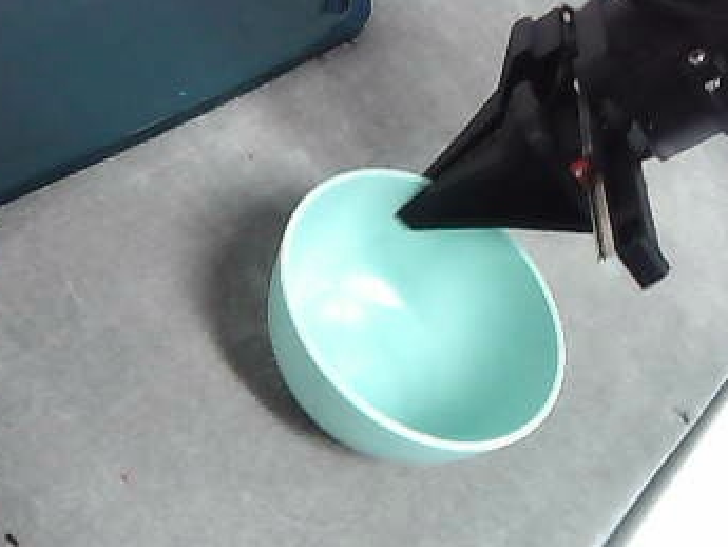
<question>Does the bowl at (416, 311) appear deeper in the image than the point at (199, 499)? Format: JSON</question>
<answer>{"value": true}</answer>
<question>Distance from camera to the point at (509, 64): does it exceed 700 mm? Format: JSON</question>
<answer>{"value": false}</answer>
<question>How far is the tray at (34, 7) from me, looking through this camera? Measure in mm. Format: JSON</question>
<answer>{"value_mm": 410}</answer>
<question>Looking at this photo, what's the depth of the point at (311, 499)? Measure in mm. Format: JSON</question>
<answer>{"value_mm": 360}</answer>
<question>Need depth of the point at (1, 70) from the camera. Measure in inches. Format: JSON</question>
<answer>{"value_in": 15.2}</answer>
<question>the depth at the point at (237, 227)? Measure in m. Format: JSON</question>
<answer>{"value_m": 0.409}</answer>
